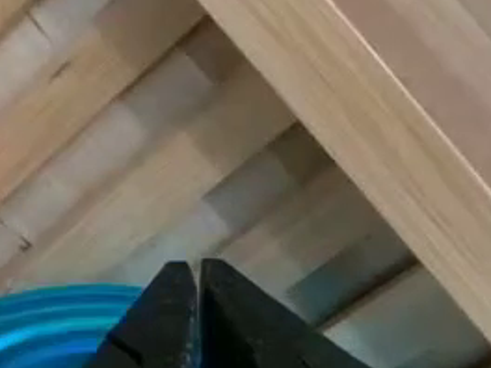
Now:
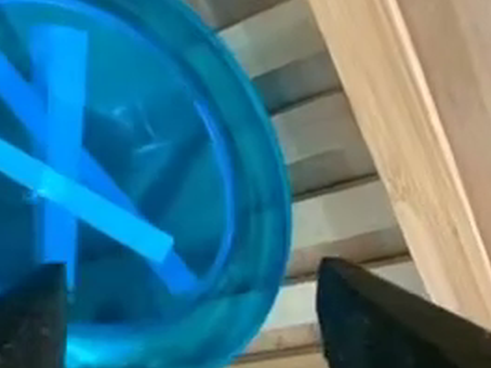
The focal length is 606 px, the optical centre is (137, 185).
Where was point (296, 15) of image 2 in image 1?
[410, 296]
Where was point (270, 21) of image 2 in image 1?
[378, 309]
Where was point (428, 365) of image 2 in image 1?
on the gripper
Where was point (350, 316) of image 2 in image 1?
on the gripper
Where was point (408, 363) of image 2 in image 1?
on the gripper
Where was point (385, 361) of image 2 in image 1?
on the gripper
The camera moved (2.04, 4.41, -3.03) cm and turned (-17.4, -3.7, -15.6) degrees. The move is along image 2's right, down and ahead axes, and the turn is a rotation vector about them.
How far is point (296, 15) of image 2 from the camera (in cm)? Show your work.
Match in image 1: (410, 296)
Lens distortion: small
With the camera's turn undone = (410, 296) rotated by (17.4, 3.7, 15.6) degrees = (434, 188)
Shift in y = 188 - 15 = 173 px
Pixels from centre = 188 - 185 = 3 px
Depth = (focal length * move down - pixels from centre * move ahead) / shift = (606 * 4.41 - 3 * (-3.03)) / 173 = (2672.46 - (-9.09)) / 173 = 2681.55 / 173 = 15.5 cm
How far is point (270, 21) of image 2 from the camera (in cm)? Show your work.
Match in image 1: (378, 309)
Lens distortion: small
With the camera's turn undone = (378, 309) rotated by (17.4, 3.7, 15.6) degrees = (398, 191)
Shift in y = 191 - 21 = 170 px
Pixels from centre = 191 - 185 = 6 px
Depth = (focal length * move down - pixels from centre * move ahead) / shift = (606 * 4.41 - 6 * (-3.03)) / 170 = (2672.46 - (-18.18)) / 170 = 2690.64 / 170 = 15.8 cm
